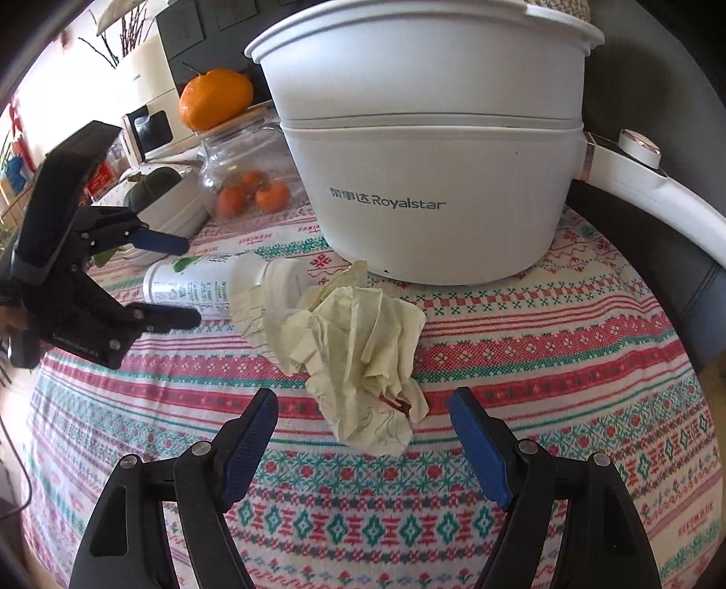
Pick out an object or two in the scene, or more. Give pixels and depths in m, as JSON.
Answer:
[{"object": "bottle", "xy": [195, 282], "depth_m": 0.178}, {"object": "large white electric pot", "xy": [431, 158], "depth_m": 0.105}, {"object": "crumpled pale tissue", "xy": [358, 344], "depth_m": 0.127}]

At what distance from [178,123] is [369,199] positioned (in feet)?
1.620

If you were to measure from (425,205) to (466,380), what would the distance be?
3.72 inches

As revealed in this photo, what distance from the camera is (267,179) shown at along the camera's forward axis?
0.887ft

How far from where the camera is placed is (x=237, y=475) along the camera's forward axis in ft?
0.226

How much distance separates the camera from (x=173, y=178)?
0.273 metres

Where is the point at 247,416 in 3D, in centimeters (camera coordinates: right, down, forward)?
(-4.2, 3.5, 9.1)

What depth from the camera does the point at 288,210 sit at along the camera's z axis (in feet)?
0.951

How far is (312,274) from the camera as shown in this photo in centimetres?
21.5

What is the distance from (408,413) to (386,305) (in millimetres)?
56

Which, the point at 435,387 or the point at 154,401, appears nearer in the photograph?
the point at 435,387

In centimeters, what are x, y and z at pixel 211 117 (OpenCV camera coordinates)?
(-15.1, -19.8, 19.0)

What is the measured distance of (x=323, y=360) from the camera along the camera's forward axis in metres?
0.121

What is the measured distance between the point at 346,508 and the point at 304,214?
0.266 m

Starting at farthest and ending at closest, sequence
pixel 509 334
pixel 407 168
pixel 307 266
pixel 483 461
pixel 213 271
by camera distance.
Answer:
pixel 307 266
pixel 213 271
pixel 509 334
pixel 407 168
pixel 483 461

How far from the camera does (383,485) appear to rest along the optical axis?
0.119 m

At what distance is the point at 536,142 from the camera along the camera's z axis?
9.1 centimetres

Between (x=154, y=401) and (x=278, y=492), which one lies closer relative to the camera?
(x=278, y=492)
